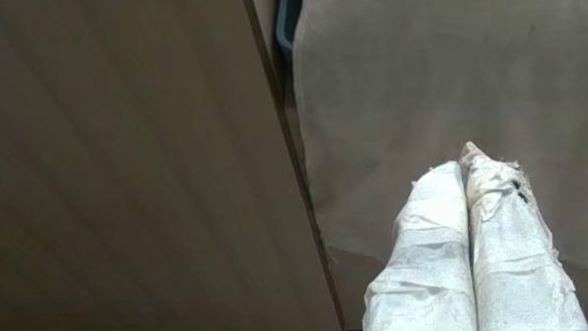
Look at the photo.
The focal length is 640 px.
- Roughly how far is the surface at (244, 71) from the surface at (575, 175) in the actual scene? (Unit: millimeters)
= 228
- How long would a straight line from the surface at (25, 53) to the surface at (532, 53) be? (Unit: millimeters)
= 269
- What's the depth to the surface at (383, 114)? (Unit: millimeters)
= 389
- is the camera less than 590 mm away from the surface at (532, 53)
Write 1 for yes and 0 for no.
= 1
